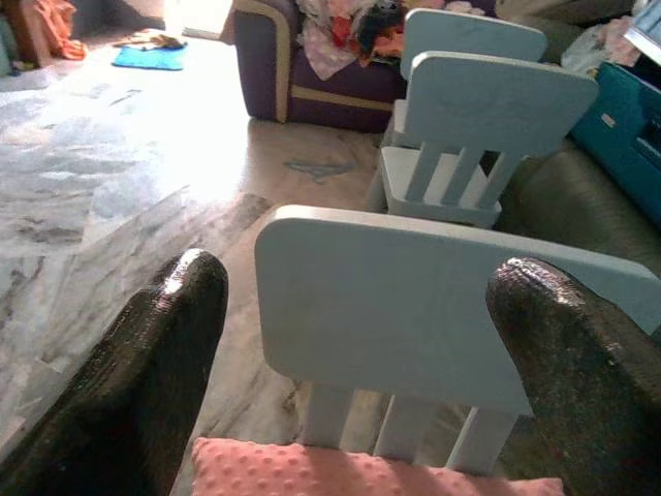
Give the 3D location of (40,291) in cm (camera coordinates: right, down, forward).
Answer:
(-73.9, 12.1, 104.0)

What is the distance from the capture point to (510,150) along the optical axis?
92.5cm

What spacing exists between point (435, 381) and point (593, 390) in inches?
15.10

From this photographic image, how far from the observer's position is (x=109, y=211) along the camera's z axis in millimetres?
1299

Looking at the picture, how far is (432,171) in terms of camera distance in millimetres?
969

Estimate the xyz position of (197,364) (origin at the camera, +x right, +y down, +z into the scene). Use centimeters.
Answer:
(-2.7, 2.4, 8.2)

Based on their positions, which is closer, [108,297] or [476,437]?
[476,437]

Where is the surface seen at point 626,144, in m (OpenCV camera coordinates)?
(0.611, -0.208, 0.862)

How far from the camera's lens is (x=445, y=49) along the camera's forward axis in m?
1.119

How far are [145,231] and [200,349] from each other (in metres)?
1.289

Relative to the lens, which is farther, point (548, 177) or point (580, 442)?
point (548, 177)

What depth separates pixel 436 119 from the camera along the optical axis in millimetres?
867

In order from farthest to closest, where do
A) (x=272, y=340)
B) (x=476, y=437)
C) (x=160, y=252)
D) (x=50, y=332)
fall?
(x=160, y=252) > (x=50, y=332) > (x=476, y=437) > (x=272, y=340)

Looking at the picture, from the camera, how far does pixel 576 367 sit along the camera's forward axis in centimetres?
7.1

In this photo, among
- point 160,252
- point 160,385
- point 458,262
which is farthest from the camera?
point 160,252

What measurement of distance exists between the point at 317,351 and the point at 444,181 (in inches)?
30.12

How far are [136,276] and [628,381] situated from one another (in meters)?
1.205

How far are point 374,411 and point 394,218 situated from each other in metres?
0.675

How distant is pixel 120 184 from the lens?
141.0 centimetres

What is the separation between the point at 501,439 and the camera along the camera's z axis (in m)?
0.475

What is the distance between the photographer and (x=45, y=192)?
1.327m

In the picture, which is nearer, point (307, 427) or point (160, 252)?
point (307, 427)

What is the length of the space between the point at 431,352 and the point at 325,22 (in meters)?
1.634
